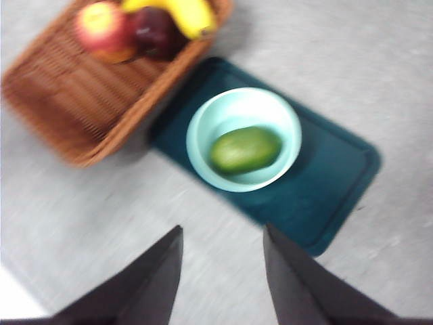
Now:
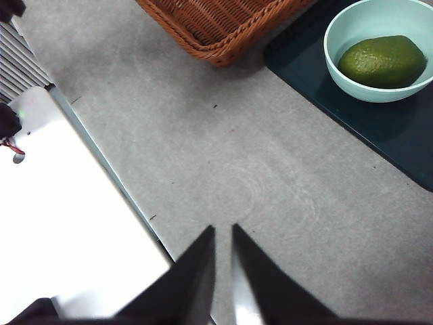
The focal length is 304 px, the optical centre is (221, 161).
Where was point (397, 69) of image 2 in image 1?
[257, 160]
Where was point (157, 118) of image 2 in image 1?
[54, 216]
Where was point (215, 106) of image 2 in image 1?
[109, 197]
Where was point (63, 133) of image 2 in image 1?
out of view
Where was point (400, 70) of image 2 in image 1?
[260, 161]
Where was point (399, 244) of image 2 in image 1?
hidden
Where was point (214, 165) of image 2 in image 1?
[116, 260]
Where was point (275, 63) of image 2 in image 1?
[160, 145]
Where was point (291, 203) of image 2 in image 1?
[190, 288]
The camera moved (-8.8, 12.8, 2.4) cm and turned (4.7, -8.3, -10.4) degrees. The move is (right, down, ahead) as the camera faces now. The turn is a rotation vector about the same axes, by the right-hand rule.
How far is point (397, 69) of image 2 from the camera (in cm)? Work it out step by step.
In image 1: (257, 160)
Lens distortion: small
With the camera's turn undone = (257, 160) rotated by (-4.7, 8.3, 10.4) degrees = (300, 196)
Parallax in y = 196 − 69 = 127 px
Pixels from centre = 196 − 161 = 35 px
Depth = (focal length × move down − pixels from centre × move ahead) ÷ parallax = (304 × 12.8 − 35 × 2.4) ÷ 127 = (3891.2 − 84) ÷ 127 = 3807.2 ÷ 127 = 30.0 cm
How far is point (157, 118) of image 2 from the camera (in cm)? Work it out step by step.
In image 1: (54, 216)
Lens distortion: small
With the camera's turn undone = (54, 216) rotated by (-4.7, 8.3, 10.4) degrees = (97, 212)
Parallax in y = 212 − 118 = 94 px
Pixels from centre = 212 − 161 = 51 px
Depth = (focal length × move down − pixels from centre × move ahead) ÷ parallax = (304 × 12.8 − 51 × 2.4) ÷ 94 = (3891.2 − 122.4) ÷ 94 = 3768.8 ÷ 94 = 40.1 cm
